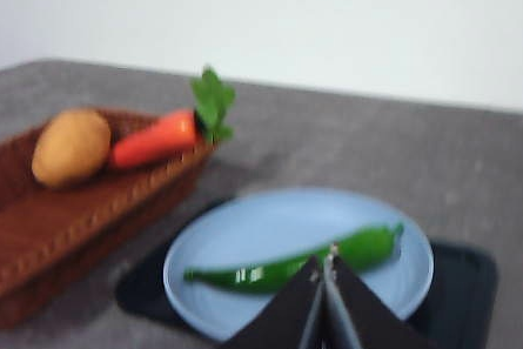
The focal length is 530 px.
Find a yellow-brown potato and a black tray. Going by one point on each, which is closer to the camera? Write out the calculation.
Yellow-brown potato: at (73, 145), depth: about 50.0 cm
Black tray: at (454, 313), depth: about 38.0 cm
Compare the depths: 38.0 < 50.0
Answer: black tray
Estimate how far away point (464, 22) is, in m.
0.702
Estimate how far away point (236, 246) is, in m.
0.441
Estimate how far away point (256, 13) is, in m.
0.807
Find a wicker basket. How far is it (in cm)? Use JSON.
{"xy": [18, 239], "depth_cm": 46.0}
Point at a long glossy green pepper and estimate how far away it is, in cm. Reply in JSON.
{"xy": [368, 246], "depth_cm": 40.4}
